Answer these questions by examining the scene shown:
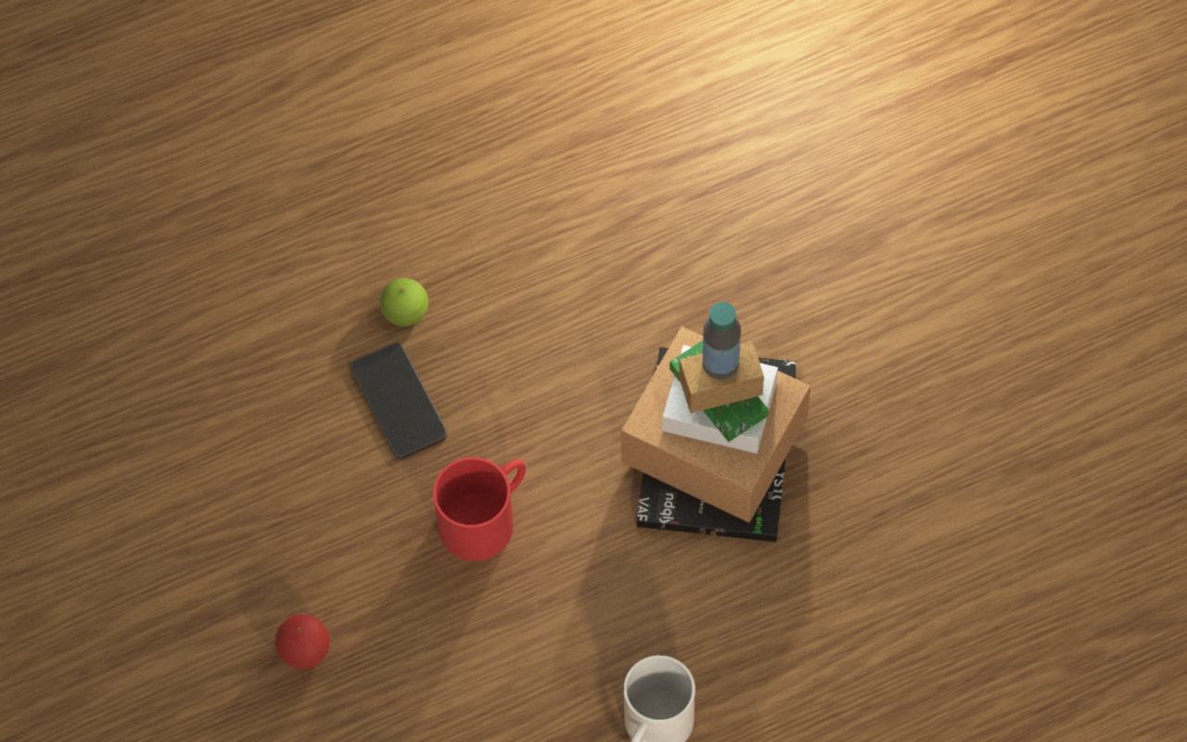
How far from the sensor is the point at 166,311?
3.929m

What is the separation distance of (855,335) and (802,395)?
0.191 meters

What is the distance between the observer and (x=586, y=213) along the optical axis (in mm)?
3980

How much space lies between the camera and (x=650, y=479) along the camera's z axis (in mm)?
3792

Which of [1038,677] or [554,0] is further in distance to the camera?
[554,0]

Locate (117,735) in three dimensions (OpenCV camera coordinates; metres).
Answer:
(-0.559, 0.427, 3.680)

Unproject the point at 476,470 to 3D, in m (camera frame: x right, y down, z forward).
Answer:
(-0.140, 0.119, 3.749)

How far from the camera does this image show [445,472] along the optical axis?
371.9cm

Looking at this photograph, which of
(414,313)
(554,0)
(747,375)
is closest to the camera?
(747,375)

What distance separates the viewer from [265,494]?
150.17 inches

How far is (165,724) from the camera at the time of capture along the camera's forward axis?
3685 millimetres

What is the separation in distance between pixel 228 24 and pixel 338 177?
0.912 feet

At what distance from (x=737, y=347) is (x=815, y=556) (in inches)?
13.13

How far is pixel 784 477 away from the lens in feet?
12.510

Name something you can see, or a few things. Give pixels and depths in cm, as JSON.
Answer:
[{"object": "bottle", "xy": [721, 341], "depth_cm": 354.1}, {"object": "box", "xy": [721, 390], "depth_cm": 362.7}]

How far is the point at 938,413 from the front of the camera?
12.624 ft

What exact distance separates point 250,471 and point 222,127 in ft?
1.614

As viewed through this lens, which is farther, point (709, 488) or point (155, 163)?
point (155, 163)
